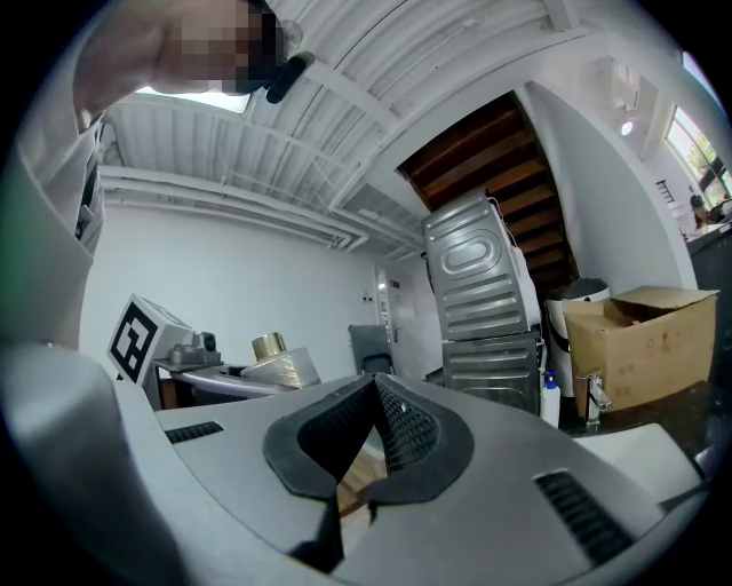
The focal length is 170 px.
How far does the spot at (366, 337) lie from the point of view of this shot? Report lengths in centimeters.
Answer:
About 211.8 cm.
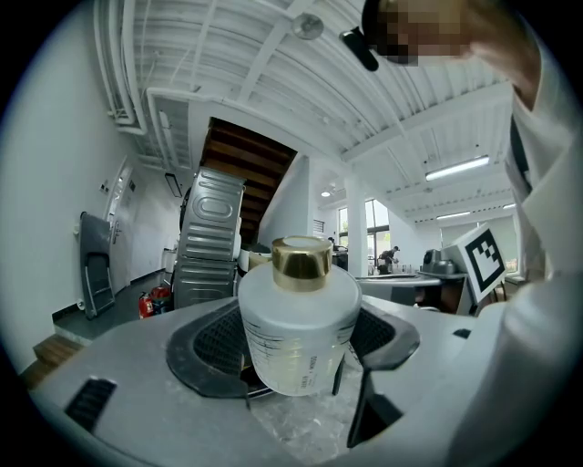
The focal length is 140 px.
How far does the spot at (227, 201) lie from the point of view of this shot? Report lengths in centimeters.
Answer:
About 119.2 cm.
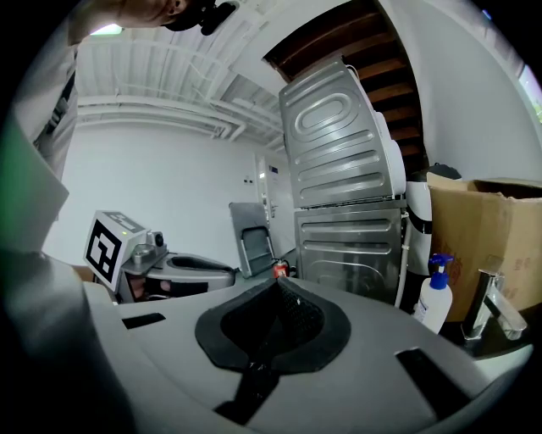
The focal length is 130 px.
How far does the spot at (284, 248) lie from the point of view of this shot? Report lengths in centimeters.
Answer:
About 251.0 cm.
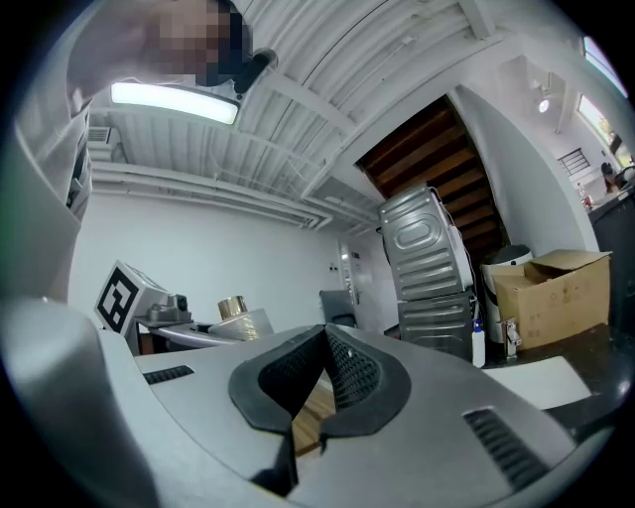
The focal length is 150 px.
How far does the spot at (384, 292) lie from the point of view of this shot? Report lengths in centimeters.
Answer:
About 321.6 cm.
